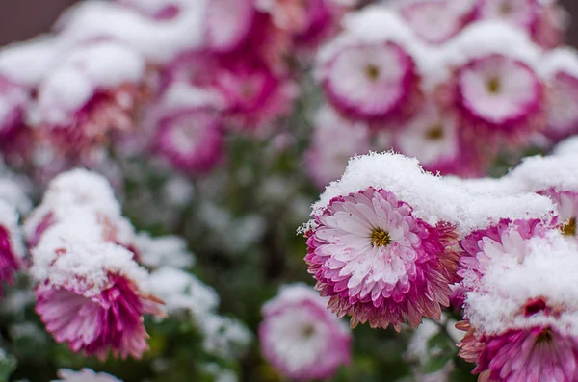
Hey, how wide's the pink chrysanthemum flower near (380, 261)? A rough figure will do.
5 centimeters.
Depth to the pink chrysanthemum flower near (380, 261), please. A rough figure will do.
27 centimeters.
